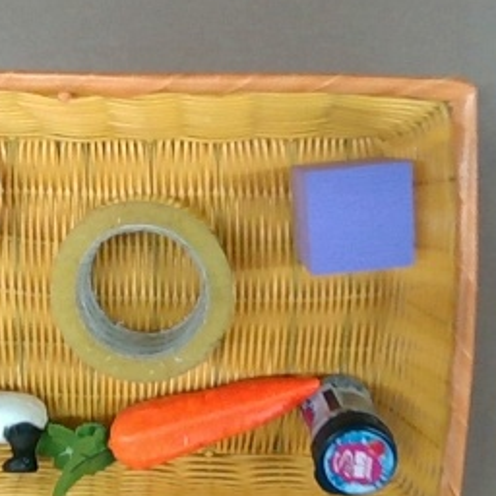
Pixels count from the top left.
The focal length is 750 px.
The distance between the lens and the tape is 18.3 inches.
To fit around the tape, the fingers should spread 4.3 inches.
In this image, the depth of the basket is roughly 19.1 inches.
